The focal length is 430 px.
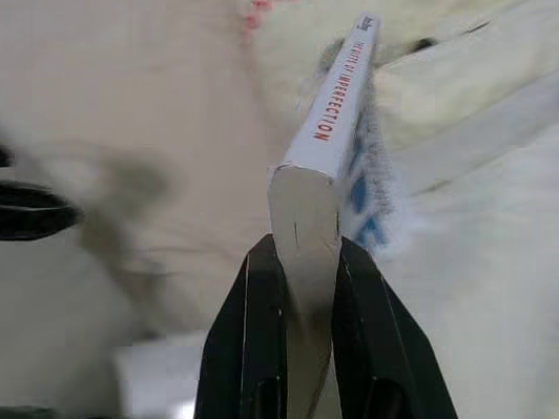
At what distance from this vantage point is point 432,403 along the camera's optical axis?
0.066 meters

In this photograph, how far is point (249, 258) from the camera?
88 mm

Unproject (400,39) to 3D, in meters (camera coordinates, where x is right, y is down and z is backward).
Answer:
(0.101, -0.142, -0.347)

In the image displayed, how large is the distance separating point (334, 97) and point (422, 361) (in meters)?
0.079

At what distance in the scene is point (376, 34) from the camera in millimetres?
179

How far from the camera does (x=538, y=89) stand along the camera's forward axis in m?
0.258

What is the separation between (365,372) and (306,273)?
24mm

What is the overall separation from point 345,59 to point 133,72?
35.9 cm

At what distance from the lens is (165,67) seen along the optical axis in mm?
450

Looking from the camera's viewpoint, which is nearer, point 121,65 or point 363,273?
point 363,273

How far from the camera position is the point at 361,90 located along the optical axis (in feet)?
0.437

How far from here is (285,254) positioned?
0.087 m

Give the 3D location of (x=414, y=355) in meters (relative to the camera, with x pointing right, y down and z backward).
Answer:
(0.022, 0.024, -0.072)

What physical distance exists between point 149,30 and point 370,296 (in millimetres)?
479

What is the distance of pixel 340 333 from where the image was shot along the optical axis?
0.085 metres

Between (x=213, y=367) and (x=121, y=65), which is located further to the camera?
(x=121, y=65)

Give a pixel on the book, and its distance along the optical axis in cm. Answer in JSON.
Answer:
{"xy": [327, 133], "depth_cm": 9.8}
